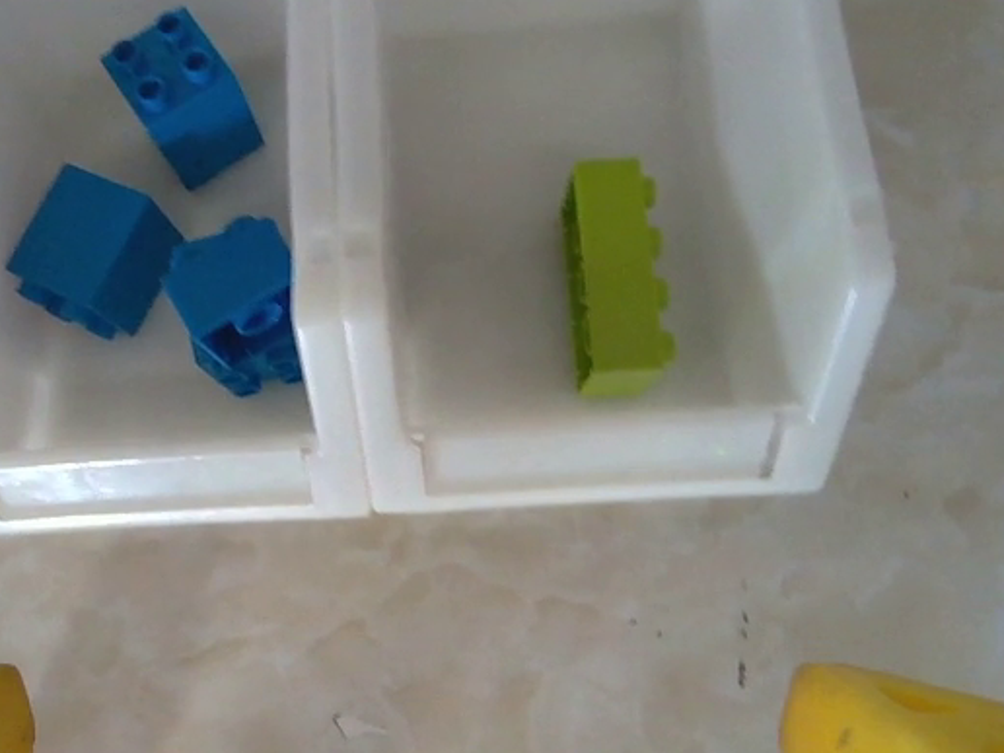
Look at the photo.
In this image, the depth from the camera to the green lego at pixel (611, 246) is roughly 22 centimetres.
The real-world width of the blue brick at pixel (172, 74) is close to 3 centimetres.
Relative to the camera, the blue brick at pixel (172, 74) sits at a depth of 23 centimetres.
